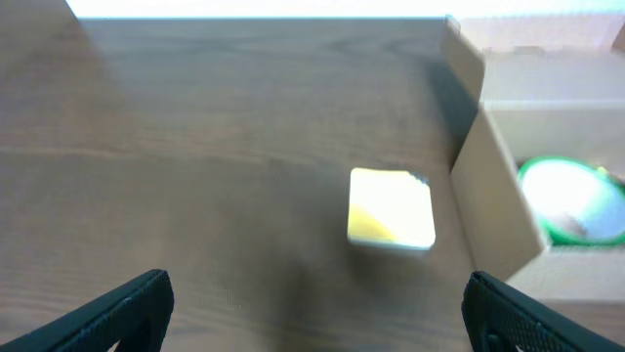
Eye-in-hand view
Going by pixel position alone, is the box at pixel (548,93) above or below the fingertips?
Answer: Above
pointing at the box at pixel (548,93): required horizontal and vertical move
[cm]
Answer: 21.0 cm right and 1.5 cm up
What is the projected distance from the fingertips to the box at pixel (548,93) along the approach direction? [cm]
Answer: About 21.6 cm
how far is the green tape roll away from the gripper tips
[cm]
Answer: About 31.7 cm
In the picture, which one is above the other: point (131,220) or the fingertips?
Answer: Point (131,220)
